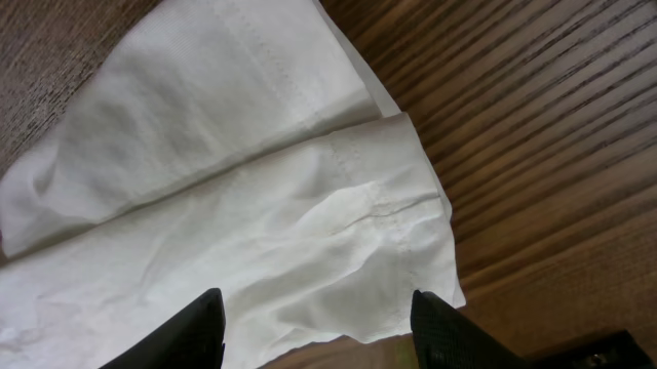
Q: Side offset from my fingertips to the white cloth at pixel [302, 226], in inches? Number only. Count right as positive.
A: -0.4
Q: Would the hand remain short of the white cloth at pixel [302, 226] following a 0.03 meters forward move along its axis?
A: yes
